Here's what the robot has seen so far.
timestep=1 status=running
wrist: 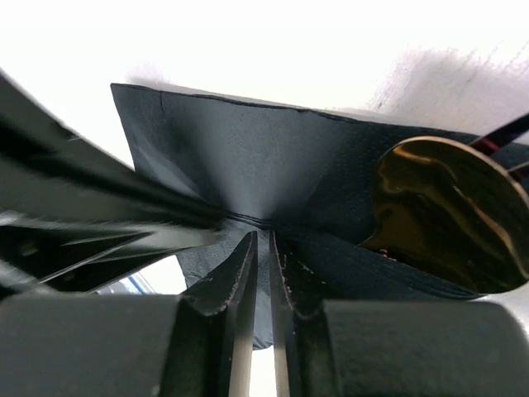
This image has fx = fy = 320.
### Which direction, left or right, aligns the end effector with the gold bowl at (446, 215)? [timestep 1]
Right.

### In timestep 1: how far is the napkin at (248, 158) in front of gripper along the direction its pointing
29 mm.

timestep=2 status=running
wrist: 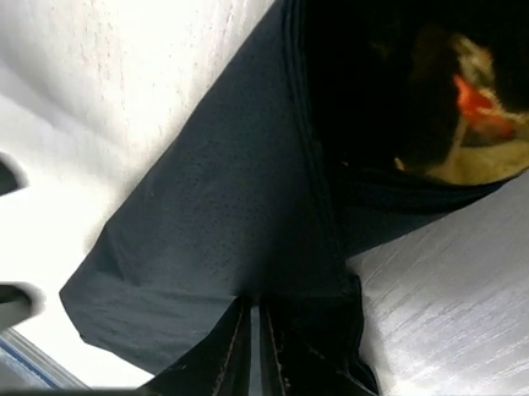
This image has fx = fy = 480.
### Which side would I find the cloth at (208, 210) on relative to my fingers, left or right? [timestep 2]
Left.

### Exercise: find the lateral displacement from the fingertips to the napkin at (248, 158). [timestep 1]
Left 5 mm.

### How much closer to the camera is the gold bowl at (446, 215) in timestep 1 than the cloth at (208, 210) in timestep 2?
20 mm.

